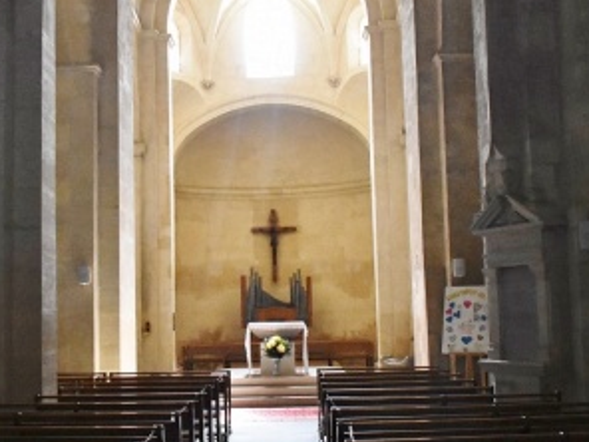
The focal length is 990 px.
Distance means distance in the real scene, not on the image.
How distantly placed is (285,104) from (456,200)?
12.8 metres

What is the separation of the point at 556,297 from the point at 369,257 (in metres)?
17.4

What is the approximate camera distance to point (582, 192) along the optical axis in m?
9.79

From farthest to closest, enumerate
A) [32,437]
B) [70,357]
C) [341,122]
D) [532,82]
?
[341,122], [70,357], [532,82], [32,437]

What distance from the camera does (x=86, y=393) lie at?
1031cm

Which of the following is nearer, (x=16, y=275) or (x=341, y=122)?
(x=16, y=275)

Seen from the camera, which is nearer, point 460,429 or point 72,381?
point 460,429

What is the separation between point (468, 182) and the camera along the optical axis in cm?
1453

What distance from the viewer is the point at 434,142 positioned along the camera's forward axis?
50.2 ft

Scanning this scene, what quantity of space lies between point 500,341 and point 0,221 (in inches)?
210

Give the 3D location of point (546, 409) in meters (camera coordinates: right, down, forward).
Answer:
(1.87, 1.40, 7.46)

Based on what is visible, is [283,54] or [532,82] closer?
[532,82]

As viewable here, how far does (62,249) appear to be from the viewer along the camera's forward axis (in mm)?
14497

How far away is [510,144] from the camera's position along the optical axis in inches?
401

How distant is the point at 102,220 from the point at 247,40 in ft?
41.7

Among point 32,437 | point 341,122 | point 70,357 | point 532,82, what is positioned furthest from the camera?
point 341,122

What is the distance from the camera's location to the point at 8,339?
10.3 m

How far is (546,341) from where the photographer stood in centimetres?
974

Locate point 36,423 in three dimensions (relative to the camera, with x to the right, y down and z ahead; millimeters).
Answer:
(-1924, 1507, 7316)

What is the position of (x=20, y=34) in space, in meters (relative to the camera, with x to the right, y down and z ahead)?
(-3.00, -2.04, 10.67)

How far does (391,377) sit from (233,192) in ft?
56.8

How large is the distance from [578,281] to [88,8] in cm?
894

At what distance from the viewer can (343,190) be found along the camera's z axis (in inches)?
1083
